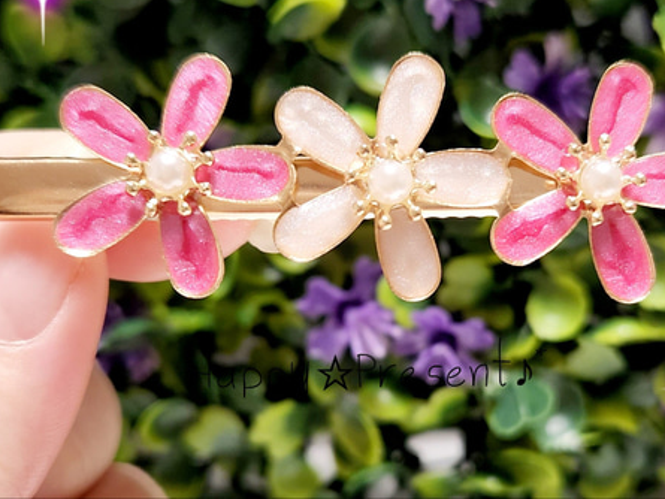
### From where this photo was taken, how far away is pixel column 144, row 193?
9.4 cm

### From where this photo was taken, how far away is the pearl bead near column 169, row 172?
9.2 cm

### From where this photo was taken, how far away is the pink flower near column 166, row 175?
9.2 cm

